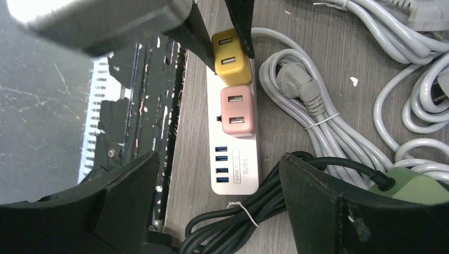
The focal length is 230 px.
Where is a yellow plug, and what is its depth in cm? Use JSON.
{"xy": [233, 66], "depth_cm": 19.3}
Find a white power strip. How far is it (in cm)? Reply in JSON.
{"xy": [234, 151], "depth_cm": 23.1}
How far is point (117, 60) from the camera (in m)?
0.306
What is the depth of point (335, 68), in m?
0.242
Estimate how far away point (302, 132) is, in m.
0.246
